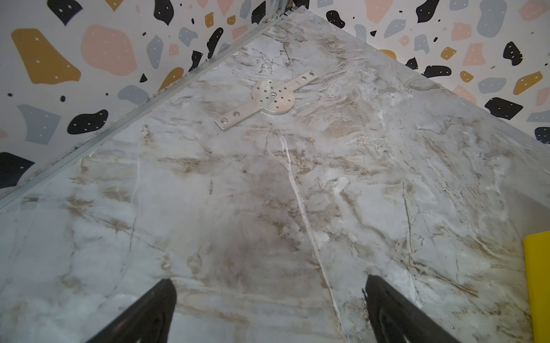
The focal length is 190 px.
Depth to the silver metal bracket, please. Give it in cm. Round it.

29 centimeters

